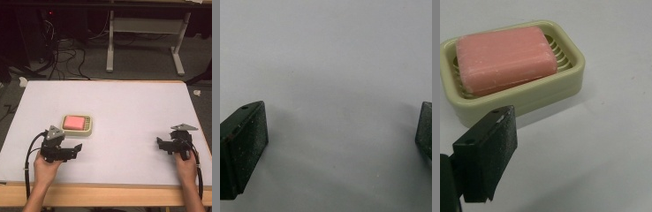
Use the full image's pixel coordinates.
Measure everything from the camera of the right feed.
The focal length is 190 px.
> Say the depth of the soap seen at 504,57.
15.3 cm, roughly.
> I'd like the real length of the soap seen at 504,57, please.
Around 7.4 cm long.
